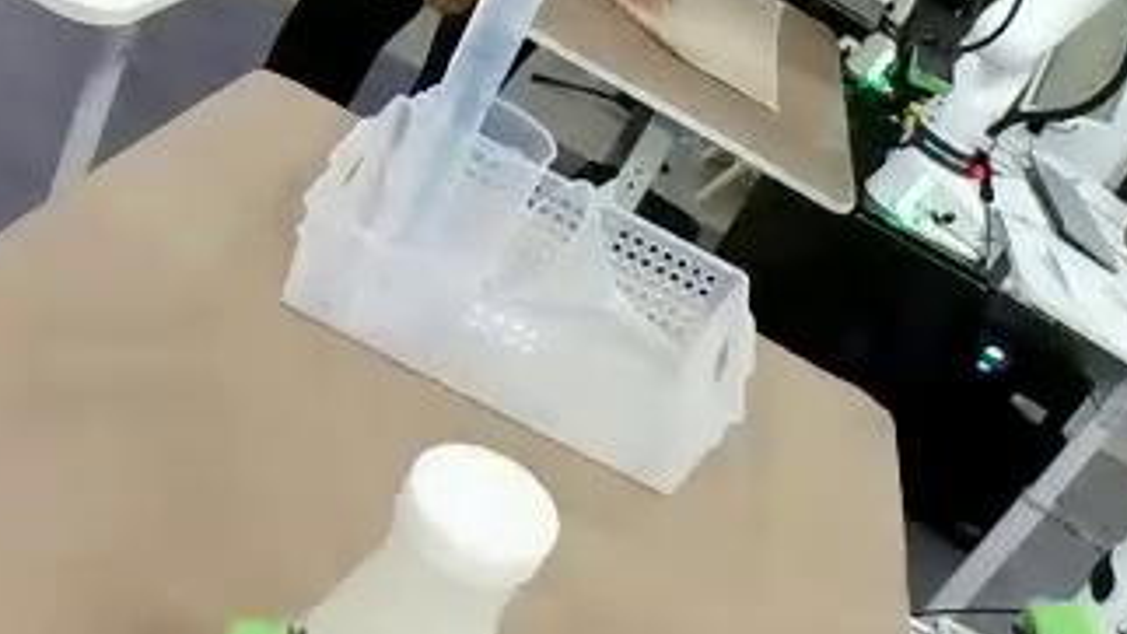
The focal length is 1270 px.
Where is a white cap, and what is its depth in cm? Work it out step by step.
Position in the image: (474, 506)
Edge pixels: (406, 481), (546, 552)
Size in pixels = √((546 - 406)² + (552 - 481)²) = 157 px
Physical size ≈ 5.0 cm
Distance from the camera = focal length · physical size / size in pixels = 1270 · 5.0 / 157 = 40.4 cm
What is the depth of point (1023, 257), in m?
2.011
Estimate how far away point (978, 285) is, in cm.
195.8
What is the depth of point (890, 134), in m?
2.370
